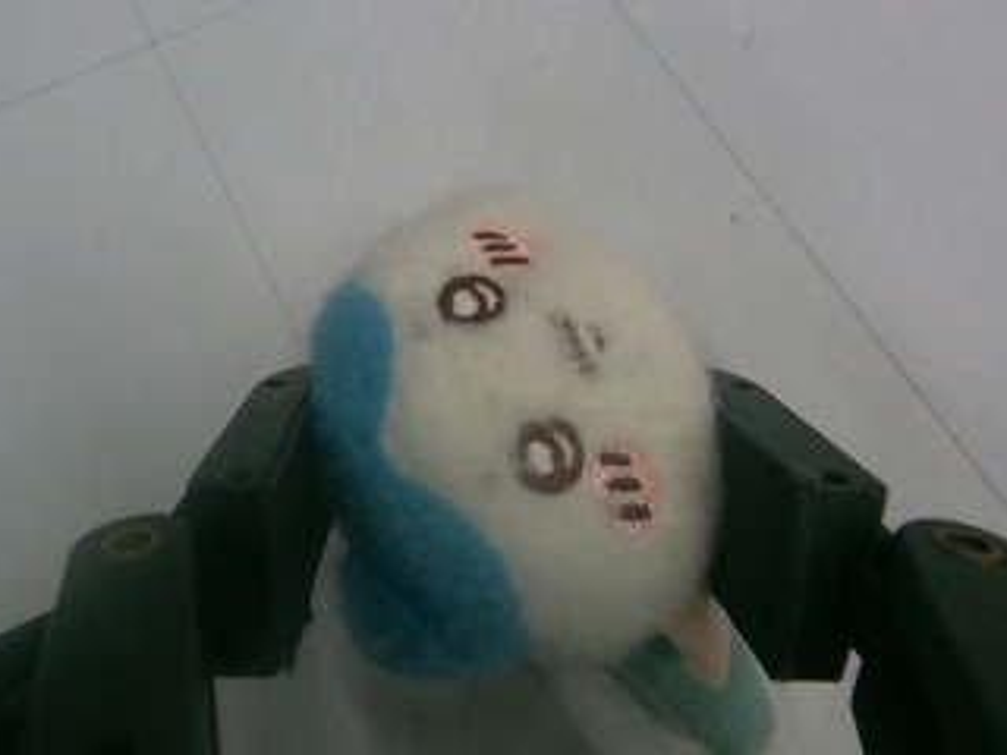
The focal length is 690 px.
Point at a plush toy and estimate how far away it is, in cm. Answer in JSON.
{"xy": [517, 448], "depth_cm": 6.5}
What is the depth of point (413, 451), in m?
0.067
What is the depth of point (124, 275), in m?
0.126
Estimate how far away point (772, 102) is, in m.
0.134
